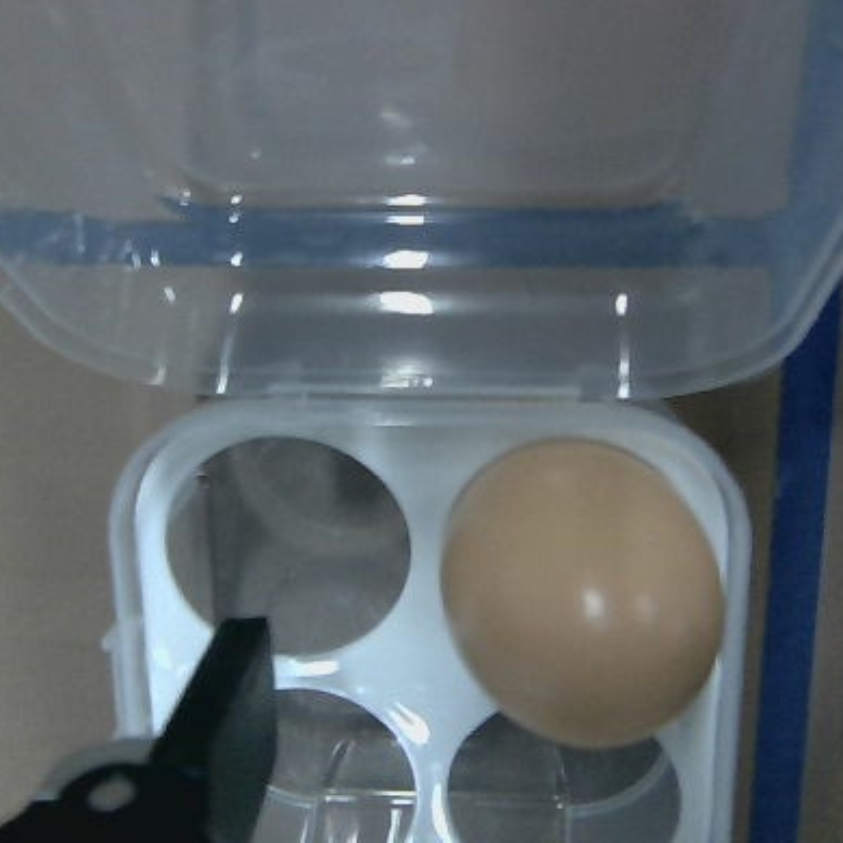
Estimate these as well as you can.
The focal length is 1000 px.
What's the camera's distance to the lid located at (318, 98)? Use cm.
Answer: 18.0
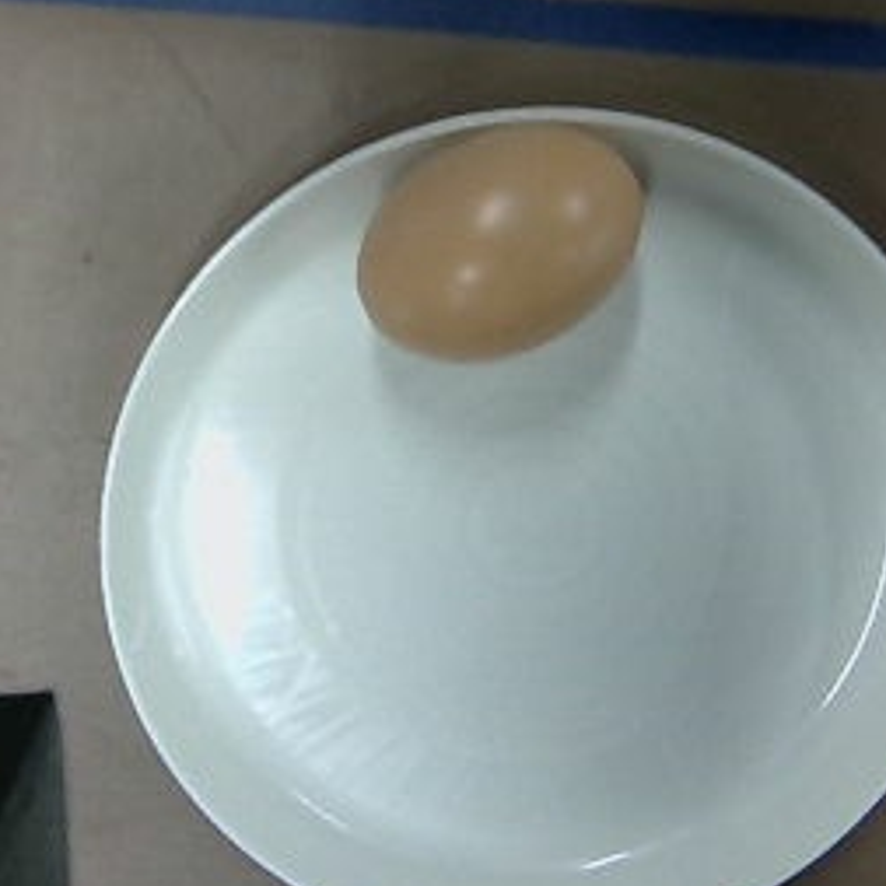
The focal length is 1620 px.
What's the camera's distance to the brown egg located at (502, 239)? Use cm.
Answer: 30.5
